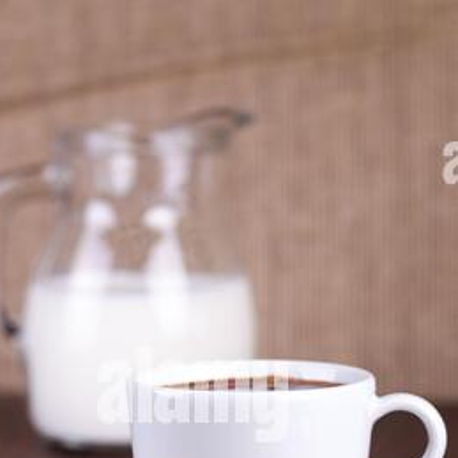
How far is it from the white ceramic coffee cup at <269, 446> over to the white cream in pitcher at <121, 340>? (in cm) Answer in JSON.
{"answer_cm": 32}
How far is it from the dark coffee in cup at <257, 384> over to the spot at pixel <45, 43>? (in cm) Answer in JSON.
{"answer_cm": 61}
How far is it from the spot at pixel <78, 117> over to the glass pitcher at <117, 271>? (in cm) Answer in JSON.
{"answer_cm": 30}
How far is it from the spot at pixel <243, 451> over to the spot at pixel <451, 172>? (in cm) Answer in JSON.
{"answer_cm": 56}
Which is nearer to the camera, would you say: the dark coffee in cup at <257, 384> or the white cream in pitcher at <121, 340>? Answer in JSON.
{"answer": "dark coffee in cup"}
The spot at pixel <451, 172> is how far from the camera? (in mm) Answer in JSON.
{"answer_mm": 1348}
